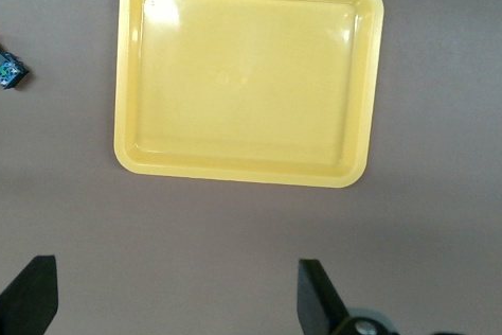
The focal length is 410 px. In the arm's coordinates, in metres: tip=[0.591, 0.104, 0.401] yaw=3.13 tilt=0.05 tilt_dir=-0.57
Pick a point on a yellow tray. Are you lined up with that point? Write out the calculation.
Yellow tray: pixel (246, 74)
Where the gripper would land: (209, 134)
Error right in the image ≈ 0.052 m
Error up in the image ≈ 0.082 m
Image right, in the arm's axes = (cos(yaw), sin(yaw)) = (cos(3.13), sin(3.13)) = (-1.000, 0.012)
Image up, in the arm's axes = (-sin(yaw), cos(yaw)) = (-0.012, -1.000)
Move = error right × image right + error up × image up = 0.052 × (-1.000, 0.012) + 0.082 × (-0.012, -1.000) = (-0.053, -0.081) m
Target = tip + move = (0.591, 0.104) + (-0.053, -0.081) = (0.538, 0.023) m
Length of the move = √((-0.053)² + (-0.081)²) = 0.097 m
Lined up (within 0.02 m)? 0.097 ≥ 0.02, so no
